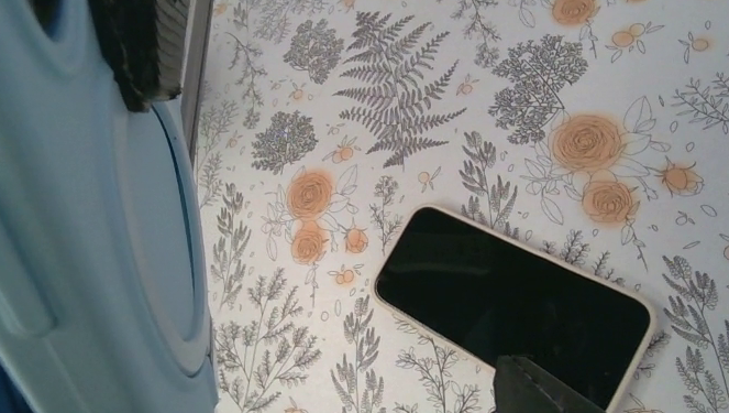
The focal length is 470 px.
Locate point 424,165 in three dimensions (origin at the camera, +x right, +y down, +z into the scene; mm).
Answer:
(42, -29, 340)

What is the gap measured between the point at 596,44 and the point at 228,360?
1.116 feet

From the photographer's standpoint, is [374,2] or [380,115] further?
[374,2]

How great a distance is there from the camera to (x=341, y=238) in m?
0.344

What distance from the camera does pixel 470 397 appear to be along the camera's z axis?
0.276 meters

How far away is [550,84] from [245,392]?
301mm

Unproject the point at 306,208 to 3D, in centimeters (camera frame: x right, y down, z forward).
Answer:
(-4.6, 0.2, 36.5)

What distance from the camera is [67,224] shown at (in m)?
0.041

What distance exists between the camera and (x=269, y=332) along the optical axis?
0.338 m

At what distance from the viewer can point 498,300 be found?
0.913ft

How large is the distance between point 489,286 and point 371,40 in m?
0.230

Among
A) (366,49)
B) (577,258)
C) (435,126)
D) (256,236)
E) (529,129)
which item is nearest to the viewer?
(577,258)

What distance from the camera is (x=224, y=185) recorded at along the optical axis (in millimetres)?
404

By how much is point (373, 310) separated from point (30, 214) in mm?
288

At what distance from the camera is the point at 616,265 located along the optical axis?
0.900ft

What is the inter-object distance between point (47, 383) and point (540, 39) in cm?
36.2

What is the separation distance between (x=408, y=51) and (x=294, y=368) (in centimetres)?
25.6

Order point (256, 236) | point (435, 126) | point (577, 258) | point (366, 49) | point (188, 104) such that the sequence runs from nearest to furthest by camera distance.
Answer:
point (577, 258) < point (435, 126) < point (256, 236) < point (366, 49) < point (188, 104)

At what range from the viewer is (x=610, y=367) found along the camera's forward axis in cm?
24.7

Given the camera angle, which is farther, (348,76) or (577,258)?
(348,76)

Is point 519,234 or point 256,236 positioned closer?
point 519,234

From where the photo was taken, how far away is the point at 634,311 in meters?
0.252

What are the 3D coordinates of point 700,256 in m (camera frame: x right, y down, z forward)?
(0.181, 0.027, 0.261)
